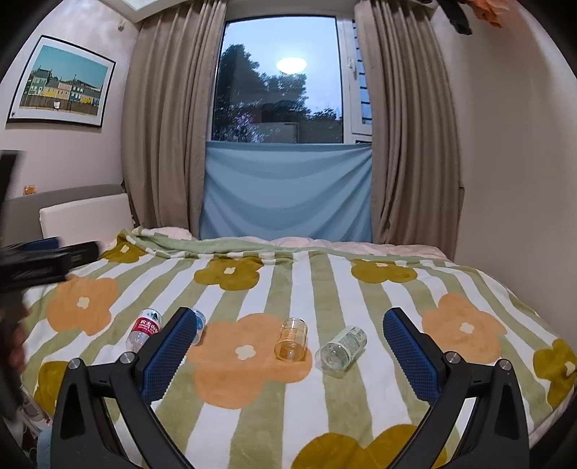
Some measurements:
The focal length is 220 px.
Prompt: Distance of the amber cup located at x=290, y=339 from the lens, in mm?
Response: 386

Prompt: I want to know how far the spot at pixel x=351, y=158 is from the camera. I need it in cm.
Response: 123.1

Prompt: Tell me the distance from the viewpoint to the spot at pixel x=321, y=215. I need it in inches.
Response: 52.1

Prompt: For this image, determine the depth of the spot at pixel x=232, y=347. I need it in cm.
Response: 42.9

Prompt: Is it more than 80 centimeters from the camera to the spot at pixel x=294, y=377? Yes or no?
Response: no

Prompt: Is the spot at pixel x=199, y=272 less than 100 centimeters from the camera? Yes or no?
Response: yes

